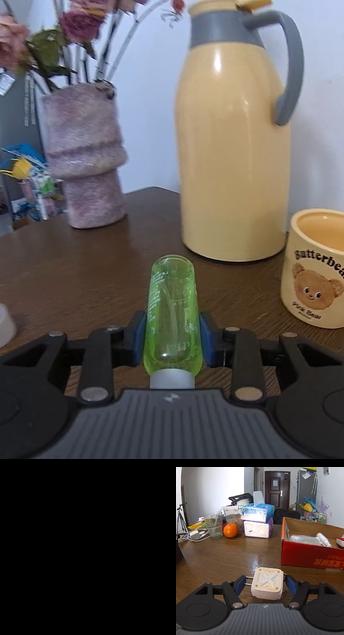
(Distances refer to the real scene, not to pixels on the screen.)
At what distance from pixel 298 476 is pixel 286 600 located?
3.06m

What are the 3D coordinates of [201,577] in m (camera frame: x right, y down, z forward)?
(-0.151, 0.067, 0.210)

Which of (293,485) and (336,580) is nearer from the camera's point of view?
(336,580)

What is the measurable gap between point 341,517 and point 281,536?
52.53 inches

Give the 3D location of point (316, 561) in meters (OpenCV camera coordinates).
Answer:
(0.139, 0.025, 0.210)

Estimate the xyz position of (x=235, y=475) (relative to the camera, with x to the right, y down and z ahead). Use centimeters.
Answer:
(-70.6, -204.6, 197.5)

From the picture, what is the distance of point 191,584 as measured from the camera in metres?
0.19

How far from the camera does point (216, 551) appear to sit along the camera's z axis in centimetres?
31.2

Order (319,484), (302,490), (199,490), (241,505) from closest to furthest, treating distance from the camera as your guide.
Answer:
(241,505) → (319,484) → (302,490) → (199,490)

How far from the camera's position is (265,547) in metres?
0.32

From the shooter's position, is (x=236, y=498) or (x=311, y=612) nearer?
(x=311, y=612)

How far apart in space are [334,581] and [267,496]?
468.6cm

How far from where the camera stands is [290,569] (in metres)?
0.23

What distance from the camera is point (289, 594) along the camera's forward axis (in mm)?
167

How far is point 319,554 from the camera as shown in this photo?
196 millimetres

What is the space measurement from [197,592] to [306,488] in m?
3.07

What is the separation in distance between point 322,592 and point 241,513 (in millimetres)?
363

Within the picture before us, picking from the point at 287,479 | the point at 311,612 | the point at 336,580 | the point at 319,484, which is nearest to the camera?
the point at 311,612

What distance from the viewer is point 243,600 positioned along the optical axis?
165 mm

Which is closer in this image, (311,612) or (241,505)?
(311,612)

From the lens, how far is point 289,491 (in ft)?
11.91

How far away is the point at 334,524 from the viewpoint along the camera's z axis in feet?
3.97
